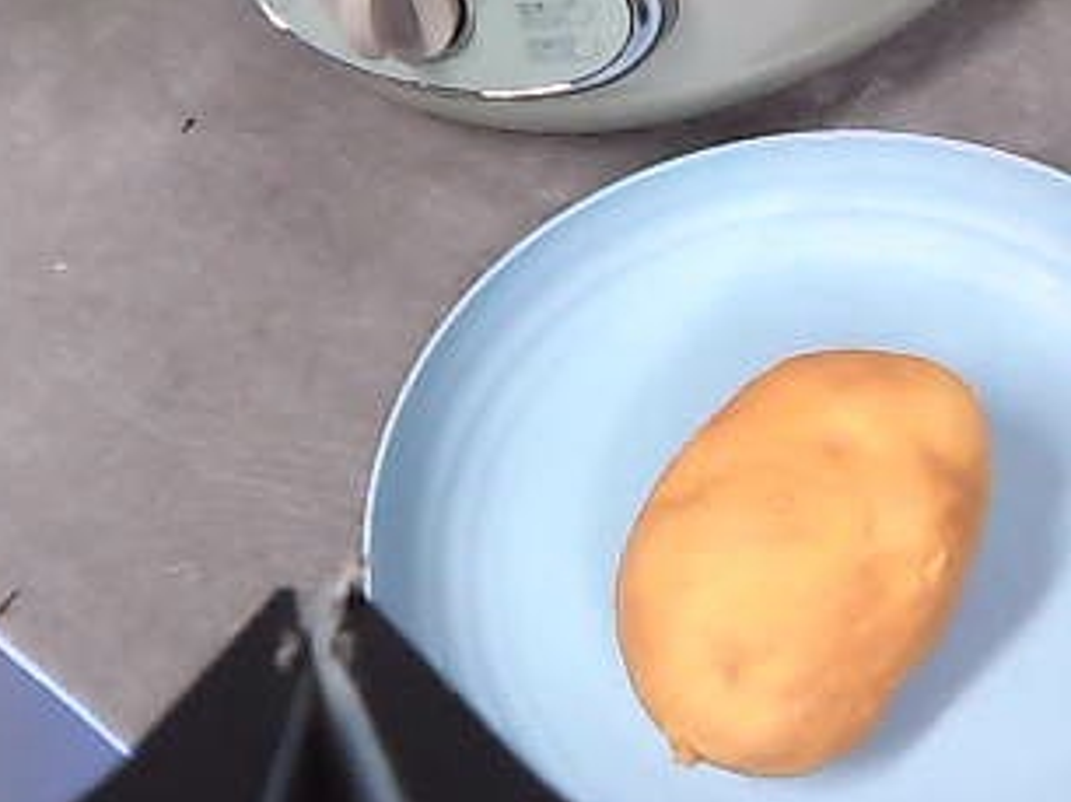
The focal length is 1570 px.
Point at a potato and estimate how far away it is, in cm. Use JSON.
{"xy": [799, 548], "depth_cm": 30.2}
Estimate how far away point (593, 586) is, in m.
0.37
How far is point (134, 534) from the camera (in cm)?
42.3
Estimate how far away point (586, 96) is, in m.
0.39
